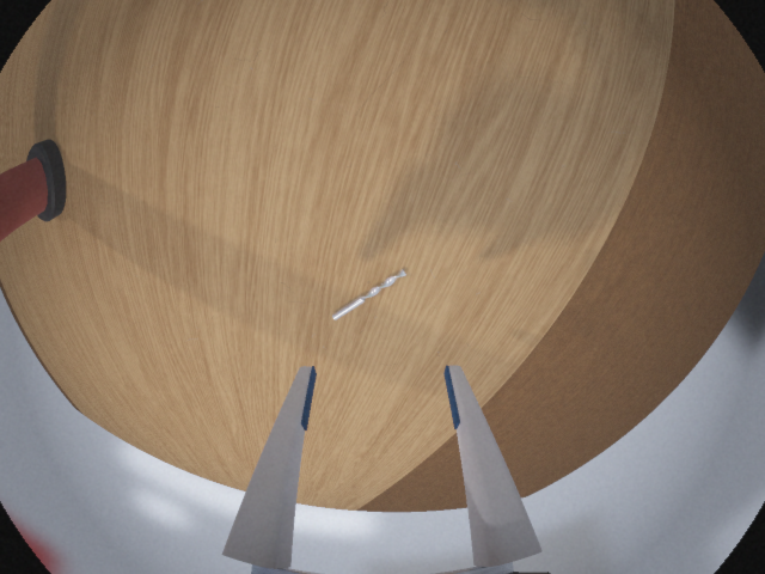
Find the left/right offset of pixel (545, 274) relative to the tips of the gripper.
From here, 13.6 centimetres right.
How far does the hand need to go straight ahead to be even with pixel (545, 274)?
Around 7.6 centimetres to go.
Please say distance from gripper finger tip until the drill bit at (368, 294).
Looks like 7.1 centimetres.
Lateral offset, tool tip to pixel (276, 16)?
6.0 centimetres left, roughly.
